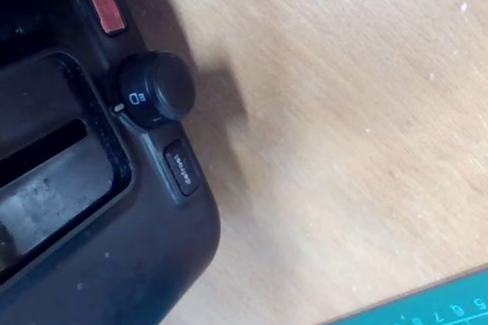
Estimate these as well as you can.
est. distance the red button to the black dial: 5.9 centimetres
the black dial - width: 4.3 centimetres
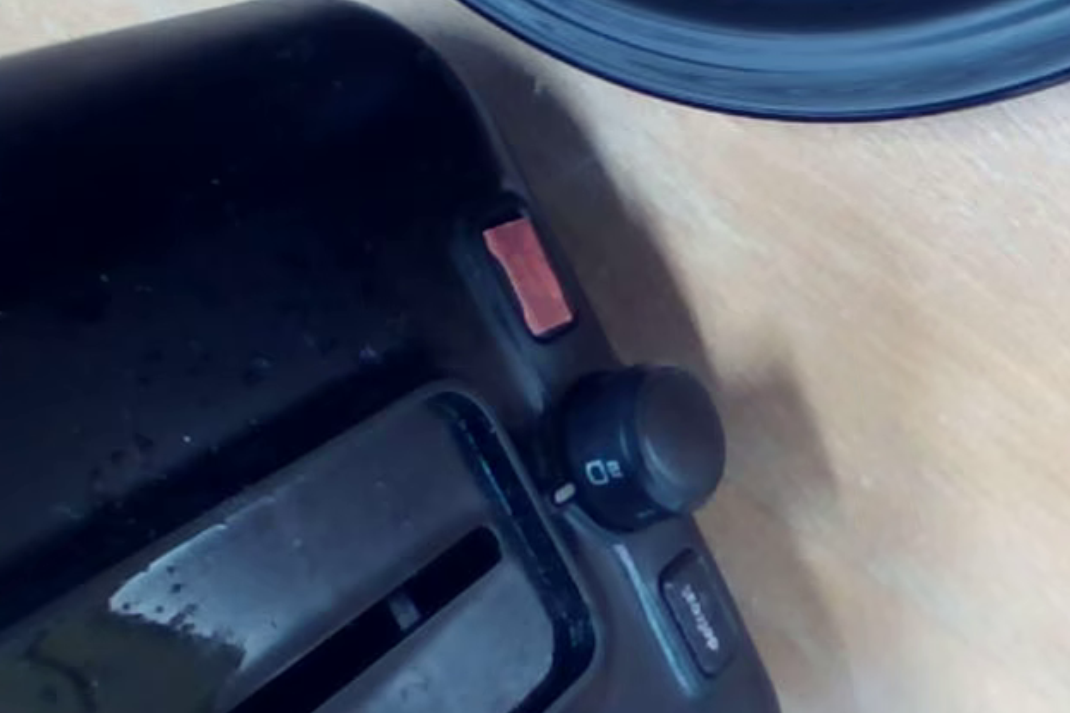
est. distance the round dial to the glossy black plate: 11.7 centimetres
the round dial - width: 4.6 centimetres
